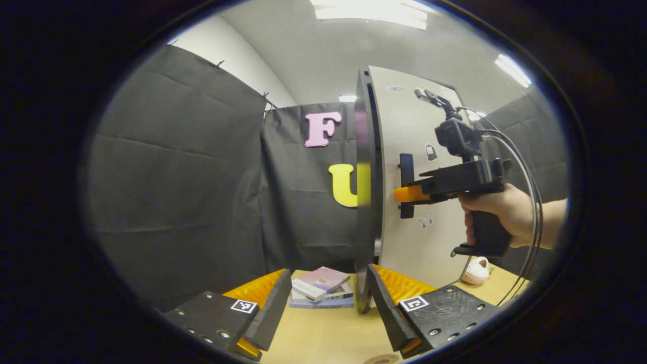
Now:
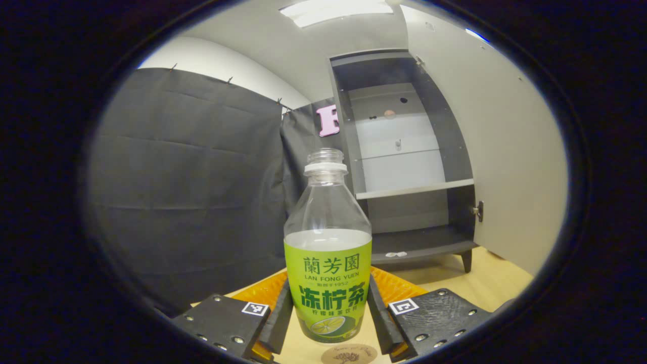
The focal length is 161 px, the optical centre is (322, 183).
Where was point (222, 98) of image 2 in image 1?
[205, 85]
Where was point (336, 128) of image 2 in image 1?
[325, 141]
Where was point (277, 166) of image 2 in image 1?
[253, 174]
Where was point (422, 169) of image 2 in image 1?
hidden
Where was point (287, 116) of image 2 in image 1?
[270, 114]
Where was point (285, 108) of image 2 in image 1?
[270, 105]
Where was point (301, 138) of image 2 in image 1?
[283, 144]
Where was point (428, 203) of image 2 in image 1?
hidden
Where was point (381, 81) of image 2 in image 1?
hidden
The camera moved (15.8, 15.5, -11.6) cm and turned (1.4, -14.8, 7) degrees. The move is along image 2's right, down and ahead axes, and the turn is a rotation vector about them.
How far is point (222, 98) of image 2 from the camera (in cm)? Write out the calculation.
Match in image 1: (205, 85)
Lens distortion: too large to triangulate
Depth ≈ 87.2 cm
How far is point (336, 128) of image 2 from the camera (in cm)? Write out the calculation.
Match in image 1: (325, 141)
Lens distortion: too large to triangulate
Depth ≈ 122.6 cm
